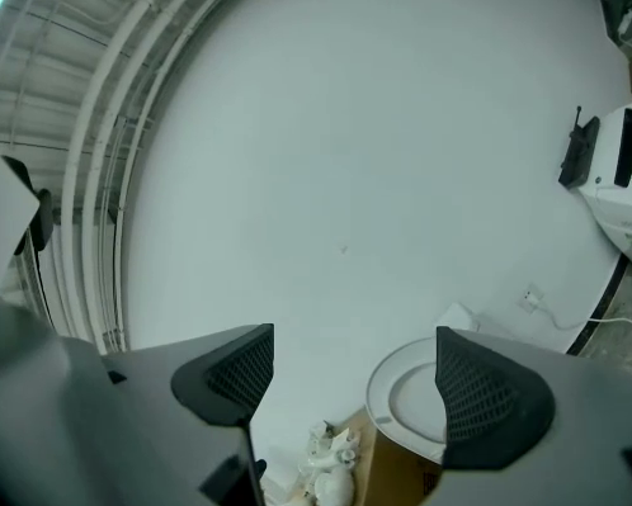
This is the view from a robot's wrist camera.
Between the surface at column 353, row 283 and the surface at column 265, row 235, the one more in the foreground is the surface at column 353, row 283.
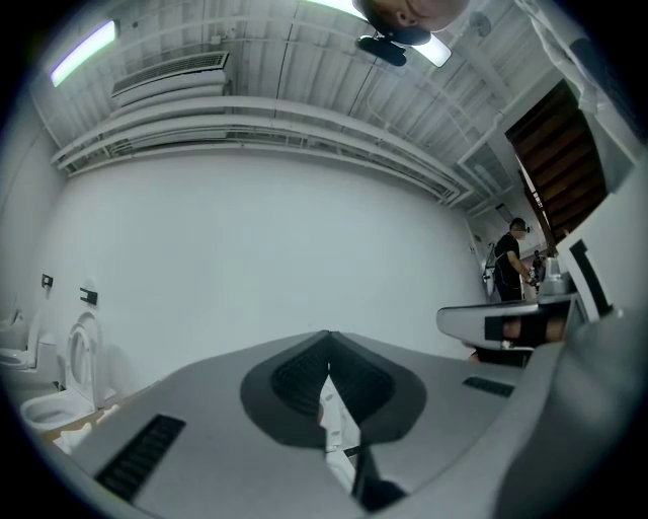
Between the surface at column 258, row 343 and the surface at column 350, row 230, the one more in the foreground is the surface at column 258, row 343.
